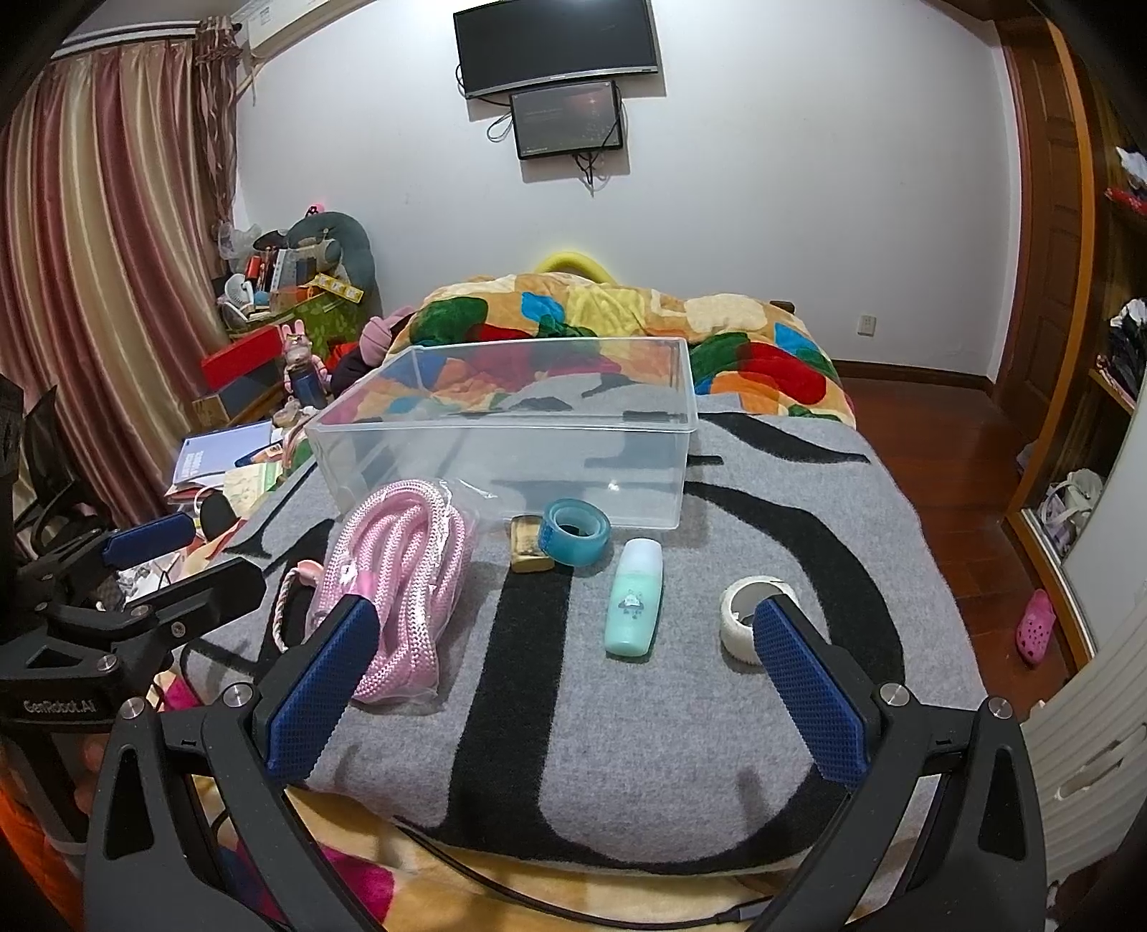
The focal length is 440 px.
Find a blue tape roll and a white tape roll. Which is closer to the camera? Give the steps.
Blue tape roll: pixel (567, 548), depth ≈ 23.5 cm
White tape roll: pixel (746, 593), depth ≈ 19.1 cm
Depths: 19.1 < 23.5
Closer: white tape roll
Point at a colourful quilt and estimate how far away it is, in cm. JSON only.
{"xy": [750, 348], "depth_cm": 70.4}
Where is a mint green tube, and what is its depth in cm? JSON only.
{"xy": [635, 596], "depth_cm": 20.6}
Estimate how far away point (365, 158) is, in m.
1.409
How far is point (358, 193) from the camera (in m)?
1.511
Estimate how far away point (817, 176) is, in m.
1.215
